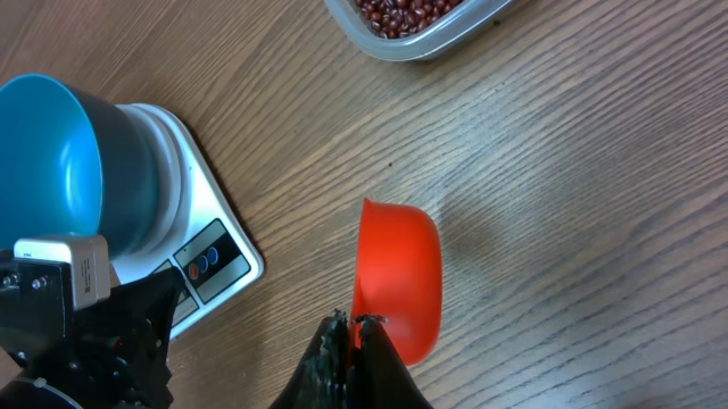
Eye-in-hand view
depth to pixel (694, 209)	218 mm
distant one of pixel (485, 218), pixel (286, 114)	pixel (286, 114)
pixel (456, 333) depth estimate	272 mm
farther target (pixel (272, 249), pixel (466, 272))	pixel (272, 249)
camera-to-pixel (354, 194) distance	299 mm
